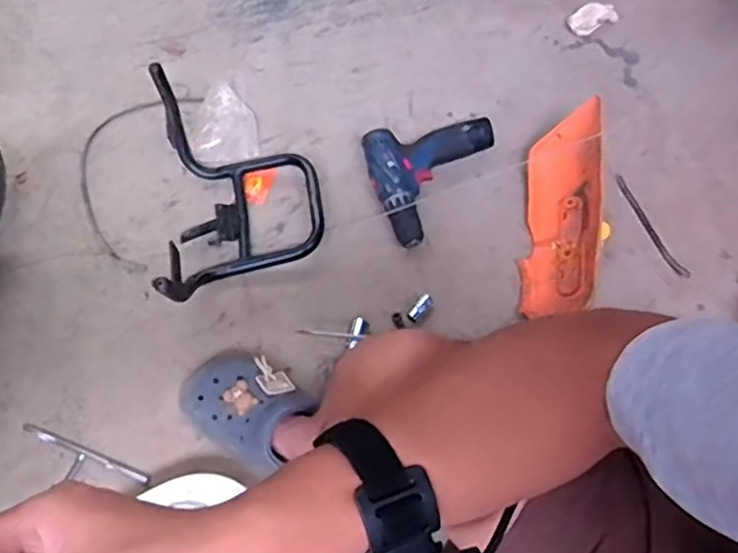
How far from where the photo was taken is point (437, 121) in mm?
1019

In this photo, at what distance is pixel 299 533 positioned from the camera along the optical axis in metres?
0.284

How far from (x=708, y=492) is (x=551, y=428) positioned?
0.274ft

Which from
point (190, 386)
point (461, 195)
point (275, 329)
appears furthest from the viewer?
point (461, 195)

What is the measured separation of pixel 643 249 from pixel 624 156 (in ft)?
0.493

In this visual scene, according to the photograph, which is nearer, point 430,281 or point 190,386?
point 190,386

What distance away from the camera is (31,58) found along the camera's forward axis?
104.8cm

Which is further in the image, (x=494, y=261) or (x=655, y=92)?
(x=655, y=92)

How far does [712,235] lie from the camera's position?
0.958m

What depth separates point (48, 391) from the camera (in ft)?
2.702

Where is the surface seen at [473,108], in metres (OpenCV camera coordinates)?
(0.160, -0.260, 1.037)

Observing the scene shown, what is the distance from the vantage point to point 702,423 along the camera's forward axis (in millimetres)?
279

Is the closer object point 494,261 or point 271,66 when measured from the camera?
point 494,261

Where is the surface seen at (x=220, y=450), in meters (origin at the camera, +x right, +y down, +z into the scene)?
(-0.182, 0.213, 0.784)

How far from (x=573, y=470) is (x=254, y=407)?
1.563ft

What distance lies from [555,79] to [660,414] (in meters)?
0.878

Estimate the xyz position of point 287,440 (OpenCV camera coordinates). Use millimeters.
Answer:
(-92, 184, 723)

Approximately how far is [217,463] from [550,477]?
20.83 inches

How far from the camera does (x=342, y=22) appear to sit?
110.8cm

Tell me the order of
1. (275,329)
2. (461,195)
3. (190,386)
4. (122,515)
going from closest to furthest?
1. (122,515)
2. (190,386)
3. (275,329)
4. (461,195)

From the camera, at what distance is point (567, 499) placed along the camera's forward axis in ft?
1.264

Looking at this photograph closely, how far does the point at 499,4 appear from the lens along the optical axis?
3.681 ft

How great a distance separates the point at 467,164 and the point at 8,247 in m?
0.670
